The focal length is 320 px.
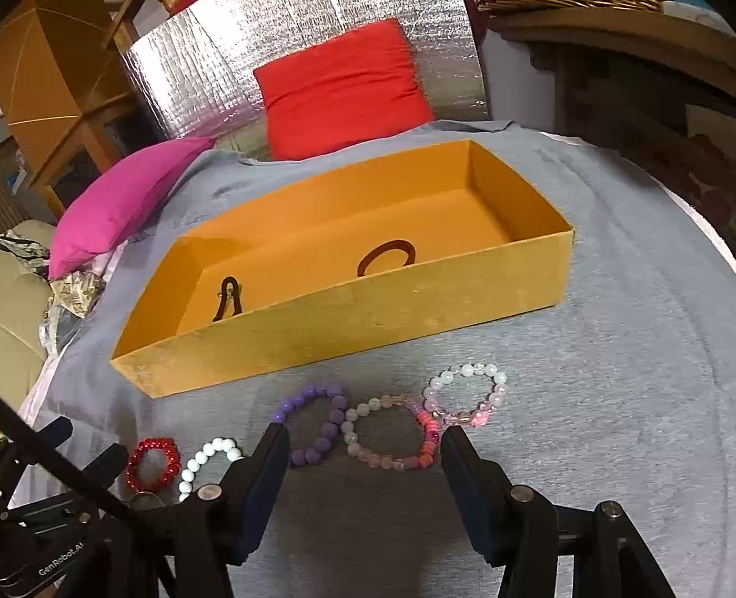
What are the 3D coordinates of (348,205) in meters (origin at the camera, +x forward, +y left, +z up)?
(0.354, 0.021, 0.106)

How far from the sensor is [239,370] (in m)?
0.228

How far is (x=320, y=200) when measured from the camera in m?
0.348

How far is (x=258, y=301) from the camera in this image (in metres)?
0.296

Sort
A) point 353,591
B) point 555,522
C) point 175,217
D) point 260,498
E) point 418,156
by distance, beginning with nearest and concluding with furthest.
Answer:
point 555,522, point 260,498, point 353,591, point 418,156, point 175,217

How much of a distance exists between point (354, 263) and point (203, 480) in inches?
8.69

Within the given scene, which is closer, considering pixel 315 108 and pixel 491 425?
pixel 491 425

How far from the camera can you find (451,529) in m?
0.127

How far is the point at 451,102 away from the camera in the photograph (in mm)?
799

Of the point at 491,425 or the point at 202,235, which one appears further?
the point at 202,235

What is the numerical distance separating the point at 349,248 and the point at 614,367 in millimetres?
252

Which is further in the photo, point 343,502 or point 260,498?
point 343,502

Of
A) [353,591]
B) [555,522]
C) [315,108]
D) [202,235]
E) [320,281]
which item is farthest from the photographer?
[315,108]

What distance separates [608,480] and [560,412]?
5.2 centimetres

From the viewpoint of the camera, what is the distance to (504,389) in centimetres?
17.3

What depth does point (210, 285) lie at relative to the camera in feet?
1.176

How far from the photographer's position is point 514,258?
17.2 centimetres

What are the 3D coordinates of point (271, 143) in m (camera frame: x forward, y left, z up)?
(0.733, 0.240, 0.403)

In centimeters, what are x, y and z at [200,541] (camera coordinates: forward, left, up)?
(4.9, 3.7, -5.1)

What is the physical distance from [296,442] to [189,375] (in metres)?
0.114

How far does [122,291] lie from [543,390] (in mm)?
645

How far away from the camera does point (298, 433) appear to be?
0.190m

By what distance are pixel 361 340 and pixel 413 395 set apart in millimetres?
51
